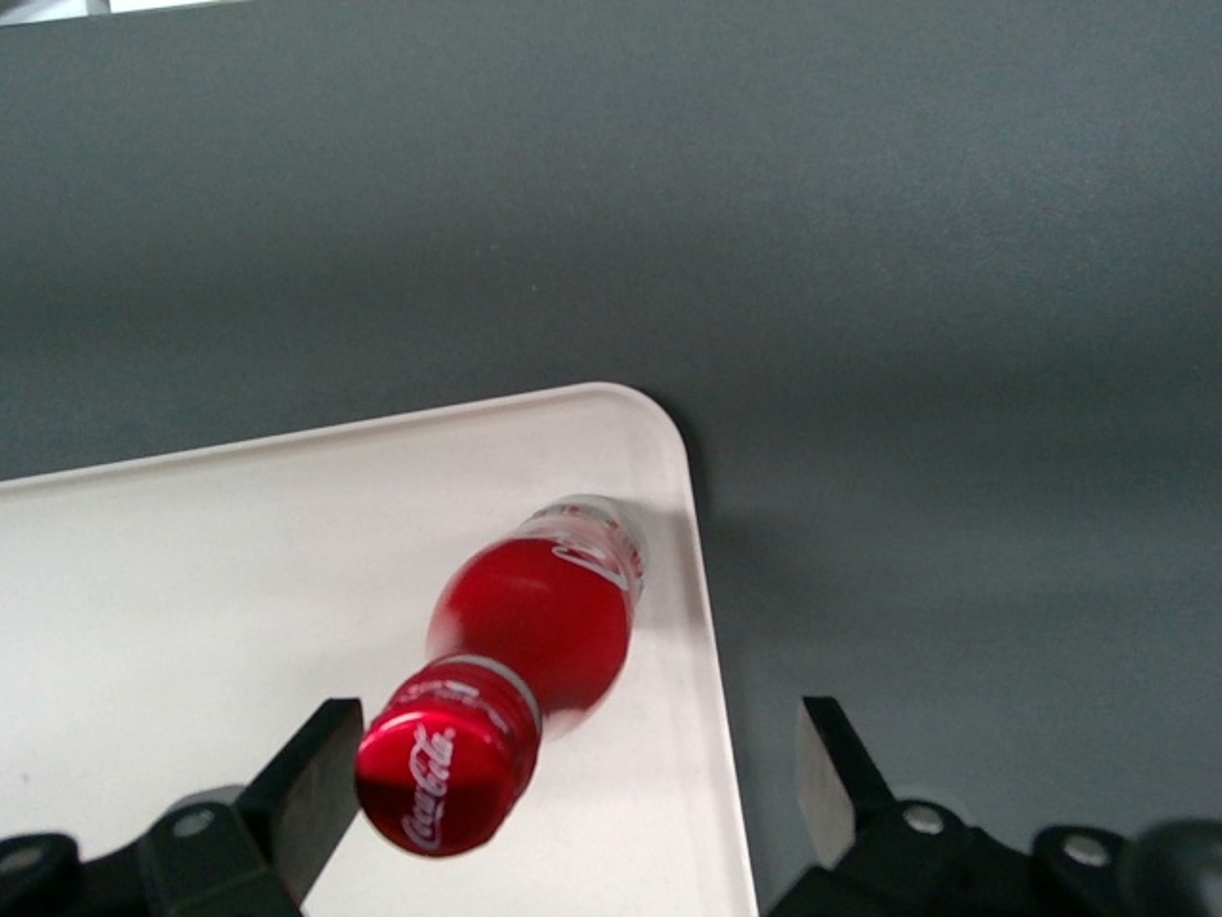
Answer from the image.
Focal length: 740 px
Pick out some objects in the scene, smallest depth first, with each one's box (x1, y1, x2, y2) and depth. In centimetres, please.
- red coca-cola bottle: [355, 495, 643, 856], 15.9 cm
- white tray: [0, 384, 756, 917], 30.8 cm

